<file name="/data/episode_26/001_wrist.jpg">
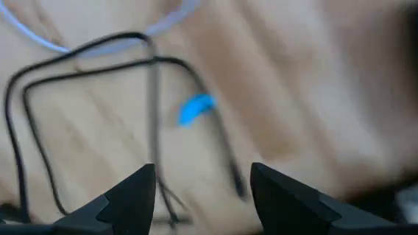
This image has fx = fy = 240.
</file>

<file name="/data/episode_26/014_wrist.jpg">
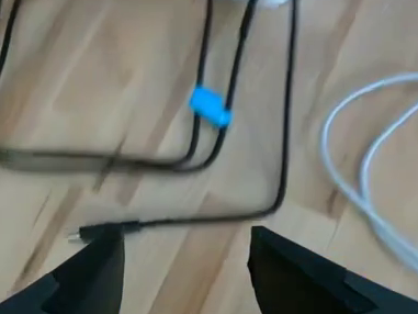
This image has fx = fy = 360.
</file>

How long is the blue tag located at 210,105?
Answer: I make the blue tag located at 210,105 about 33 mm.
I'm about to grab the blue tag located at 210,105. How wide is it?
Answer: Just about 18 mm.
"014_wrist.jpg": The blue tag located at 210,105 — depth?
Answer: Looks like 241 mm.
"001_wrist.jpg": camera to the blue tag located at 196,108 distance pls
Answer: Roughly 204 mm from the viewpoint.
